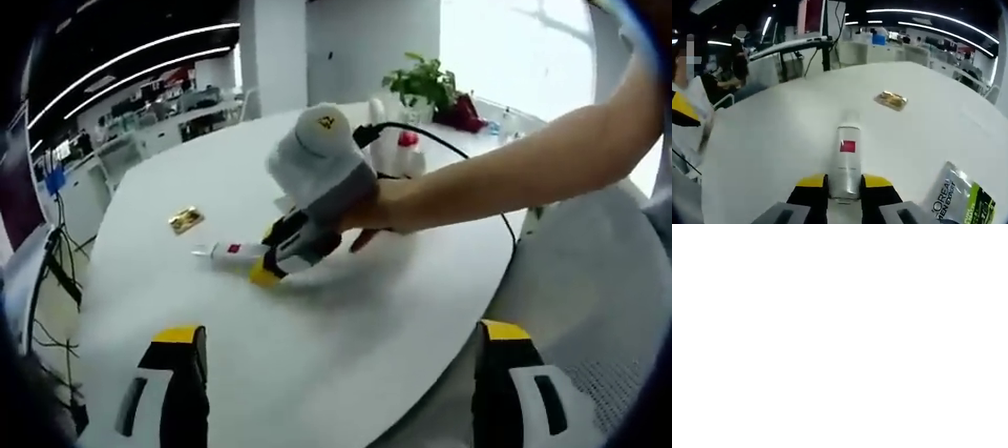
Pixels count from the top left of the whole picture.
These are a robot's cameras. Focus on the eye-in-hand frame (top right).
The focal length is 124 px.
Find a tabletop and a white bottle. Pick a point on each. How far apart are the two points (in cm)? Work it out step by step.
Tabletop: at (777, 133), depth ≈ 17.8 cm
White bottle: at (847, 156), depth ≈ 12.4 cm
Difference in the image plane ≈ 11.5 cm
Depth difference = 17.8 − 12.4 = 5.4 cm
Distance = √(difference in the image plane² + depth difference²) = √(11.5² + 5.4²) = 12.7 cm
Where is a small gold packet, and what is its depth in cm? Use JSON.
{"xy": [891, 100], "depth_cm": 25.5}
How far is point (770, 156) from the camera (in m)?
0.142
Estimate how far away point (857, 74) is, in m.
0.407
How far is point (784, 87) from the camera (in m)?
0.337
